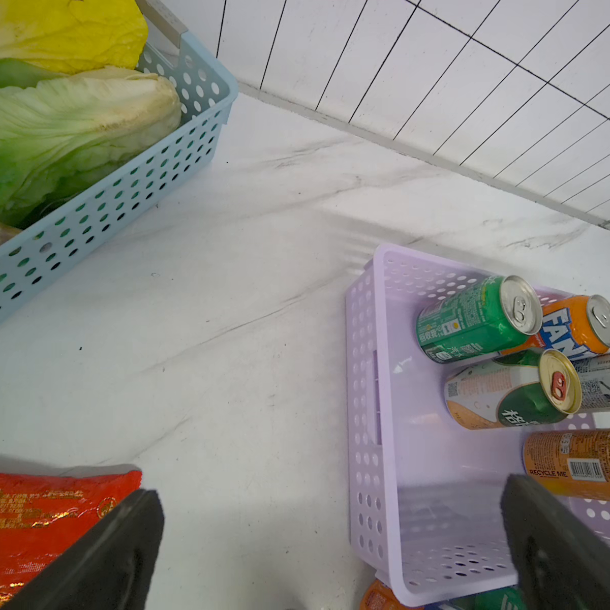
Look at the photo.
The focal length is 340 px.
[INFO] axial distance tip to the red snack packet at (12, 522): 6.5 centimeters
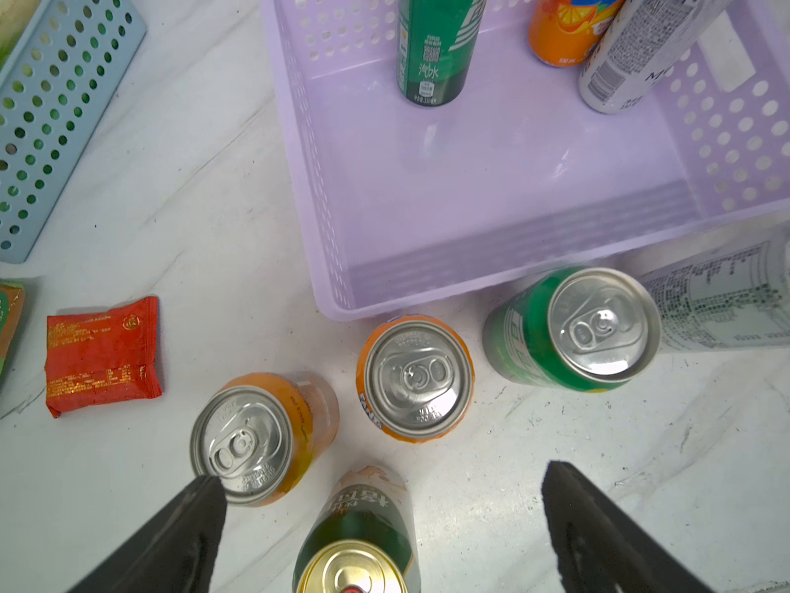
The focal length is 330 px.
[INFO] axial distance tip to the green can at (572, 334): 7.8 centimeters
